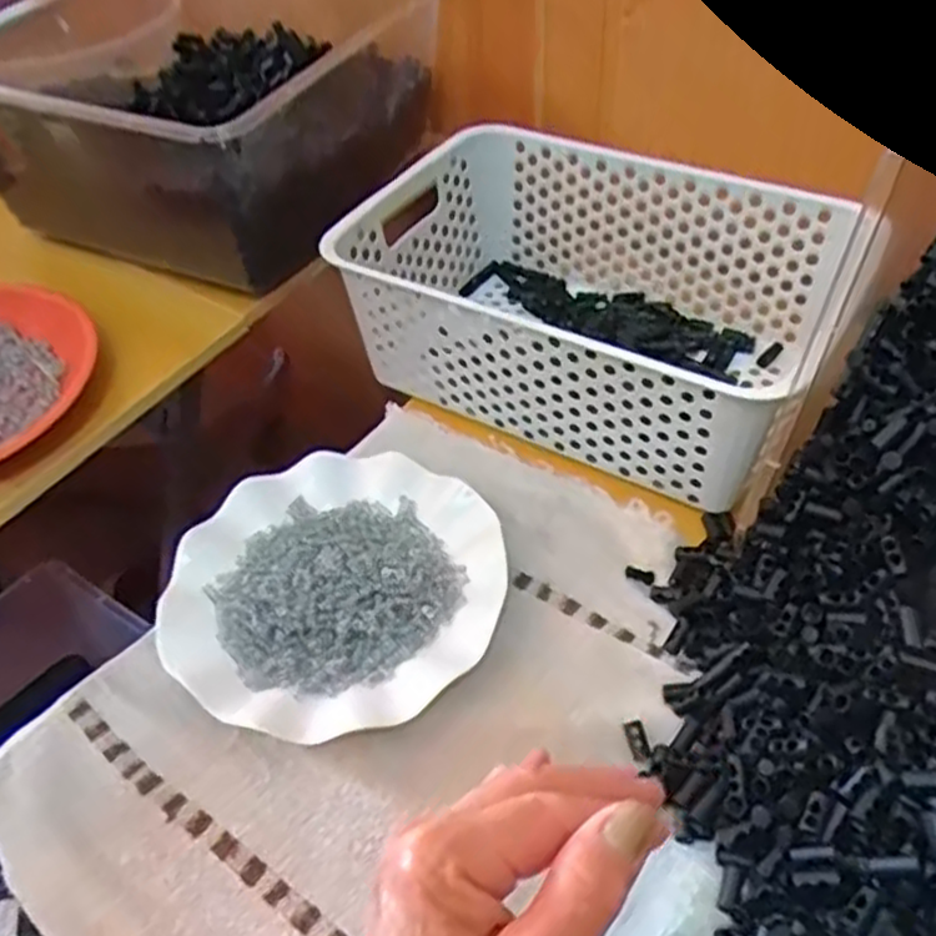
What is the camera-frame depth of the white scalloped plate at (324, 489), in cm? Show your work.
Edge pixels: (158, 599), (506, 597)
True size across the view ≈ 19.5 cm
Apparent size = √((506 - 158)² + (599 - 597)²) = 348 px
Focal length ≈ 840 px
Distance from the camera = focal length × true size / apparent size = 840 × 19.5 / 348 = 47.1 cm
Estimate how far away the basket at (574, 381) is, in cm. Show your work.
Edge pixels: (335, 225), (788, 399)
True size across the view ≈ 32.7 cm
Apparent size = √((788 - 335)² + (399 - 225)²) = 485 px
Distance from the camera = focal length × true size / apparent size = 840 × 32.7 / 485 = 56.6 cm
